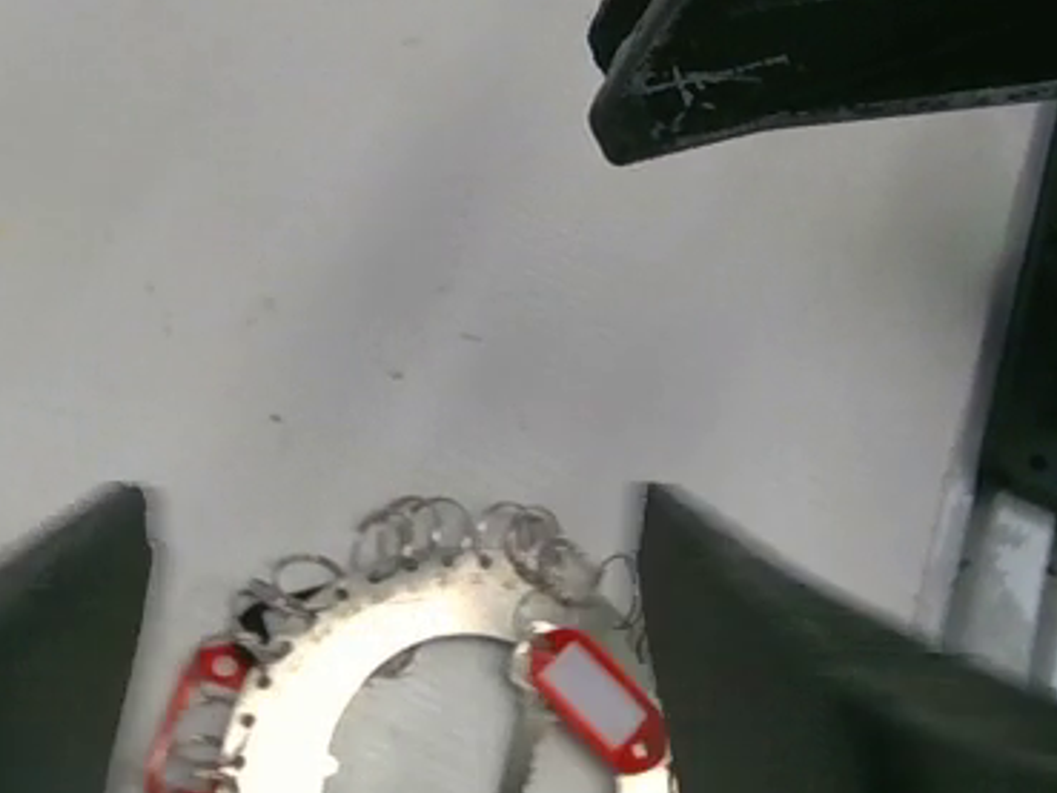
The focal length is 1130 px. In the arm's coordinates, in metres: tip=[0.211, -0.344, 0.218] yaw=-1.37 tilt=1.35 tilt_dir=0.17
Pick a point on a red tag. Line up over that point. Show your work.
Red tag: at (577, 677)
Going straight down, the gripper lands at: (313, 733)
Error right in the picture ≈ 0.077 m
Error up in the picture ≈ 0.017 m
Picture right, in the arm's axes = (cos(yaw), sin(yaw)) = (cos(-1.37), sin(-1.37)) = (0.199, -0.980)
Picture up, in the arm's axes = (-sin(yaw), cos(yaw)) = (0.980, 0.199)
Move = error right × picture right + error up × picture up = 0.077 × (0.199, -0.980) + 0.017 × (0.980, 0.199) = (0.032, -0.072) m
Goal = tip + move = (0.211, -0.344) + (0.032, -0.072) = (0.243, -0.416) m
Distance to move = √(0.032² + (-0.072)²) = 0.079 m
Lined up to begin with (within 0.02 m)? 0.079 ≥ 0.02, so no
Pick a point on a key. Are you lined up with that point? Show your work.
Key: at (531, 714)
Going straight down, the gripper lands at: (313, 733)
Error right in the picture ≈ 0.064 m
Error up in the picture ≈ 0.007 m
Picture right, in the arm's axes = (cos(yaw), sin(yaw)) = (cos(-1.37), sin(-1.37)) = (0.199, -0.980)
Picture up, in the arm's axes = (-sin(yaw), cos(yaw)) = (0.980, 0.199)
Move = error right × picture right + error up × picture up = 0.064 × (0.199, -0.980) + 0.007 × (0.980, 0.199) = (0.020, -0.061) m
Goal = tip + move = (0.211, -0.344) + (0.020, -0.061) = (0.231, -0.405) m
Distance to move = √(0.020² + (-0.061)²) = 0.064 m
Lined up (within 0.02 m)? 0.064 ≥ 0.02, so no
